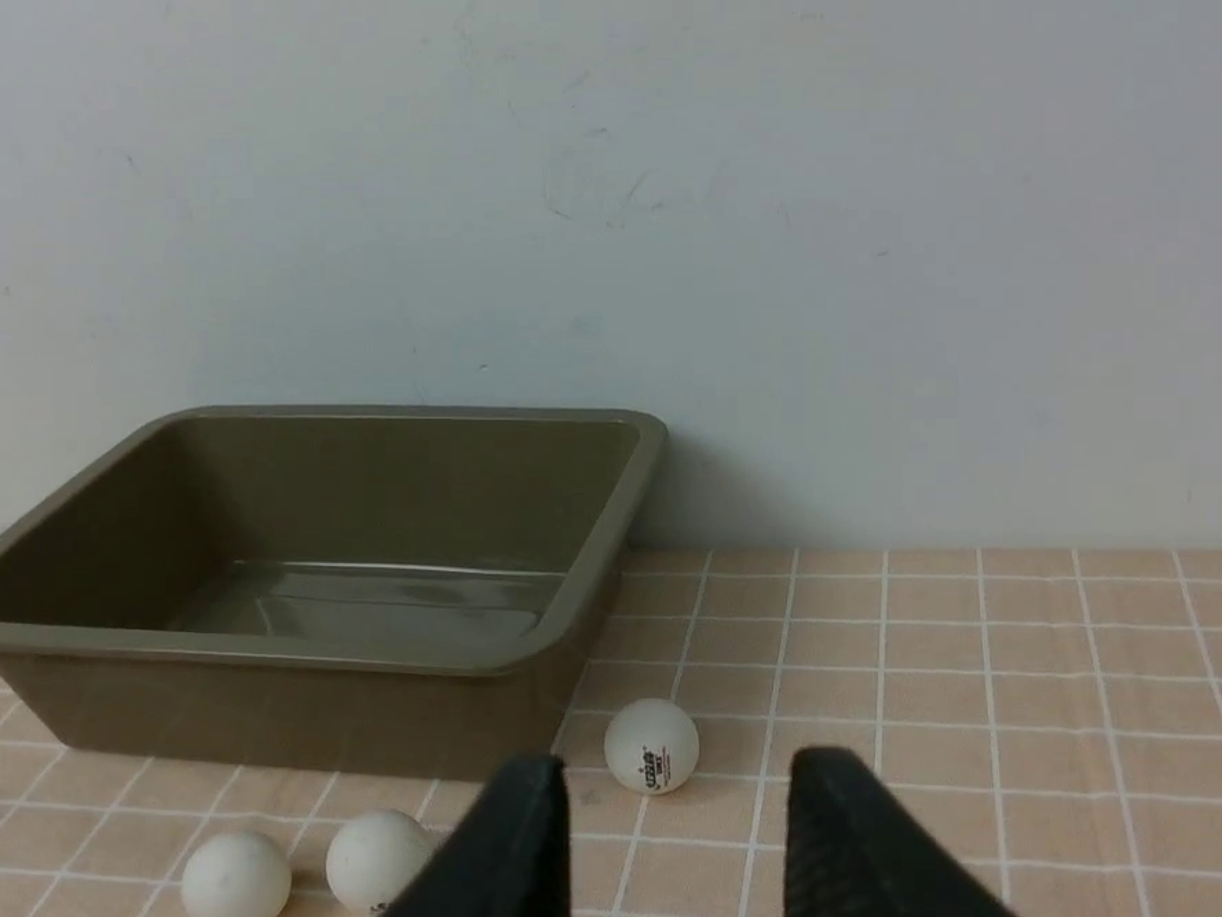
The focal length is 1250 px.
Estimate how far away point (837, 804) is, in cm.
10.2
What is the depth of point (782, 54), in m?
0.563
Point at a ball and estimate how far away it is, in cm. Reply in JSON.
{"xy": [651, 731], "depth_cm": 51.1}
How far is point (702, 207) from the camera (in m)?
0.606
